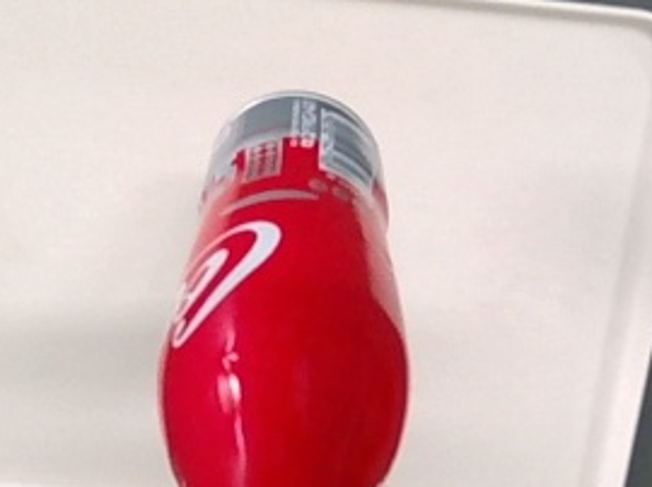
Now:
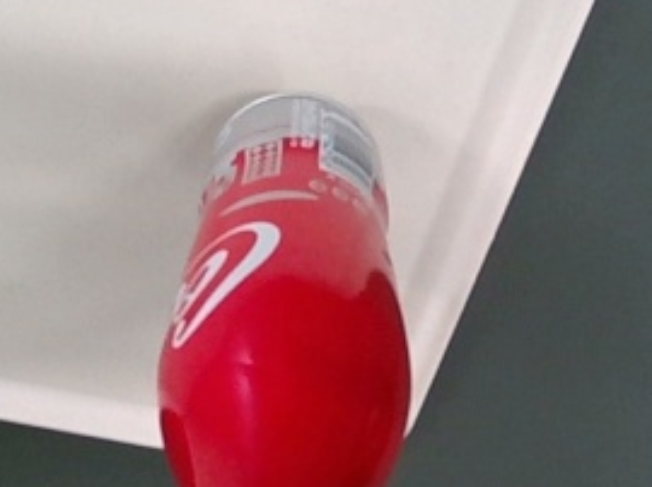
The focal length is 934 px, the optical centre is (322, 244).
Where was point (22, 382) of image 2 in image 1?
out of view
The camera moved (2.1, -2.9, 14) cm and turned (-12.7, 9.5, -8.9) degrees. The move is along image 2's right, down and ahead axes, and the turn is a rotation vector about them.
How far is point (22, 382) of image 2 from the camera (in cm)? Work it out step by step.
In image 1: out of view, so can't triangulate
Depth by eye ≈ 33.9 cm
